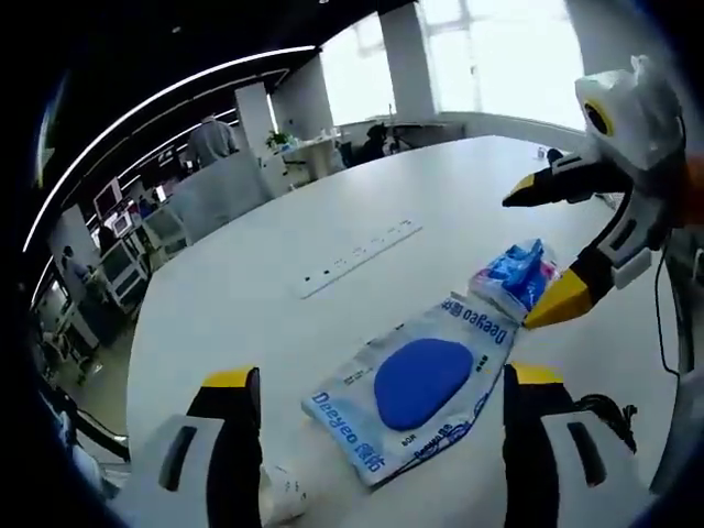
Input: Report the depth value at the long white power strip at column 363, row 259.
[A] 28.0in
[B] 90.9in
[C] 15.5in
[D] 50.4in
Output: C
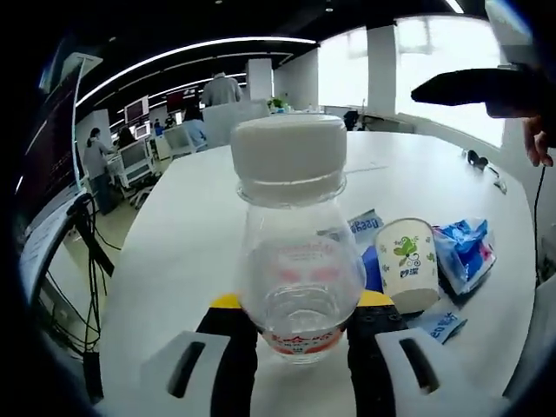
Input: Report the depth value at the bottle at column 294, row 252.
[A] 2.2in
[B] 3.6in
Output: A
